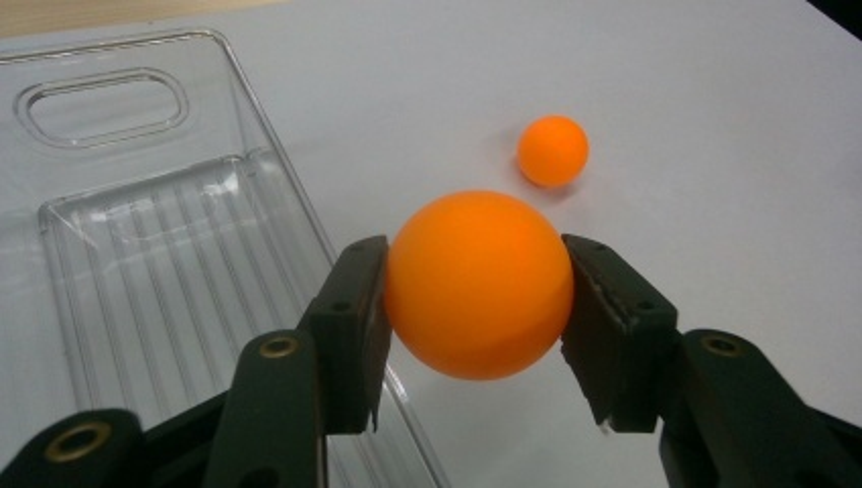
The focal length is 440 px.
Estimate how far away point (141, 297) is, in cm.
18.9
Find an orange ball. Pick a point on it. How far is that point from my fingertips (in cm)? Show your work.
Where the fingertips would meet: pixel (468, 273), depth ≈ 11.4 cm
Orange ball: pixel (556, 145), depth ≈ 23.9 cm
Ahead = object depth - fingertip depth = 23.9 - 11.4 = 12.5 cm
Right of the fingertips ≈ 5.8 cm
Down from the fingertips ≈ -6.1 cm
Distance = √(ahead² + right² + down²) = √(12.5² + 5.8² + (-6.1)²) = 15.1 cm
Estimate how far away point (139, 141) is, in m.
0.224
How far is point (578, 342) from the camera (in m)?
0.083
